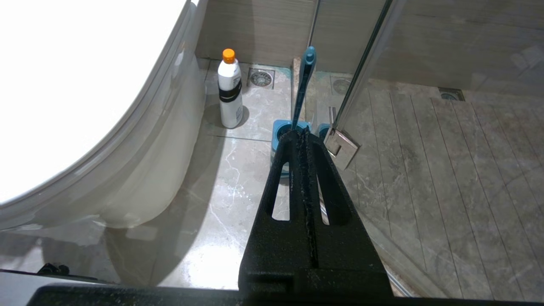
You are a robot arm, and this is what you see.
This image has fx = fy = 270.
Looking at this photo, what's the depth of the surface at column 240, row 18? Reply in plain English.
The distance between the lens and the surface at column 240, row 18 is 94 centimeters.
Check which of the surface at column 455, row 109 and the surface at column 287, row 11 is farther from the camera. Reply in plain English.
Looking at the surface at column 455, row 109 and the surface at column 287, row 11, the one further back is the surface at column 287, row 11.
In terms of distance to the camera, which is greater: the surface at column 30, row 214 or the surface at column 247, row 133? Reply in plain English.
Checking the surface at column 30, row 214 against the surface at column 247, row 133, the farther from the camera turns out to be the surface at column 247, row 133.
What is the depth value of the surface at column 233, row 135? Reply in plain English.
The depth of the surface at column 233, row 135 is 91 centimeters.
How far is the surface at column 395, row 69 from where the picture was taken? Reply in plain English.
In this image, the depth of the surface at column 395, row 69 is roughly 37 centimeters.
